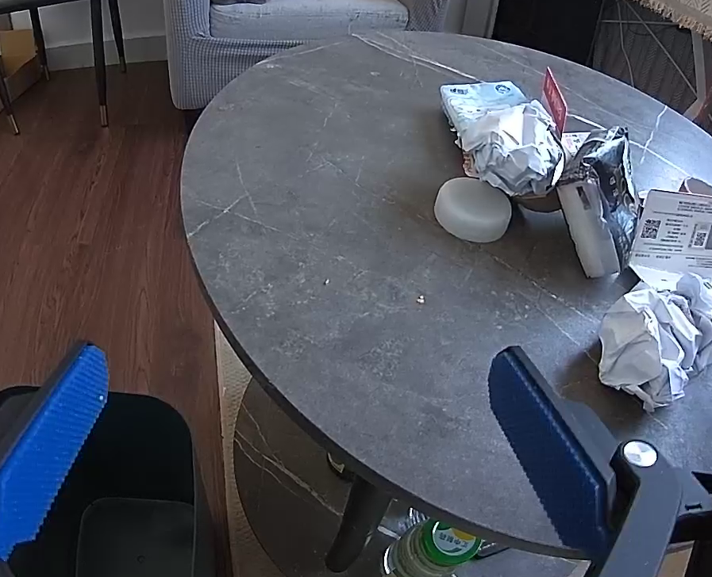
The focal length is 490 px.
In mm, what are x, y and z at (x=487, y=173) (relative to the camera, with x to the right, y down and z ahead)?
(66, -55, 231)

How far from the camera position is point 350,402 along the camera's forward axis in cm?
16.9

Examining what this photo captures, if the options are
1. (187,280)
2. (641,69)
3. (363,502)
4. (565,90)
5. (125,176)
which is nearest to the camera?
(363,502)

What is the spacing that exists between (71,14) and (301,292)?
1.729 metres

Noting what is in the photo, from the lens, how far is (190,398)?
0.713 meters

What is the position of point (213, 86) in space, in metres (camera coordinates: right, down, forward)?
(-0.335, -0.475, 1.049)

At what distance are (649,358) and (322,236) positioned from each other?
0.501 feet

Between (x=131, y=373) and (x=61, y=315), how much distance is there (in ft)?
0.642

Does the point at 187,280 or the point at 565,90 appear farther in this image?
the point at 187,280

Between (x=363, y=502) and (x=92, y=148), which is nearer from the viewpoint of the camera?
(x=363, y=502)

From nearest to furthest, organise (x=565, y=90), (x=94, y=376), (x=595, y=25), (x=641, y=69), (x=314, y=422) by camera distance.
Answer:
(x=94, y=376) → (x=314, y=422) → (x=565, y=90) → (x=641, y=69) → (x=595, y=25)

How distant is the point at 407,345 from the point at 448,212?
7.8 cm

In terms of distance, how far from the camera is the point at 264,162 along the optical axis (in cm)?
25.9

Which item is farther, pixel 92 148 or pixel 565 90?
pixel 92 148

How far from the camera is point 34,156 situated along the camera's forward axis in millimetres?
1064

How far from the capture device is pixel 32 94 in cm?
128.2

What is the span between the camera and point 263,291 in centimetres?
19.7

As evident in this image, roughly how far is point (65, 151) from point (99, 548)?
102.0cm

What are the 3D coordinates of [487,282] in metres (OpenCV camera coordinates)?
(0.060, -0.002, 0.217)

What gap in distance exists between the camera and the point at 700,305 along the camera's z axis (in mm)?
171

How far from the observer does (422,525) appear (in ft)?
1.200

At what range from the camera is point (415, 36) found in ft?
1.444

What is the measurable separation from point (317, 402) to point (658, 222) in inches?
7.53
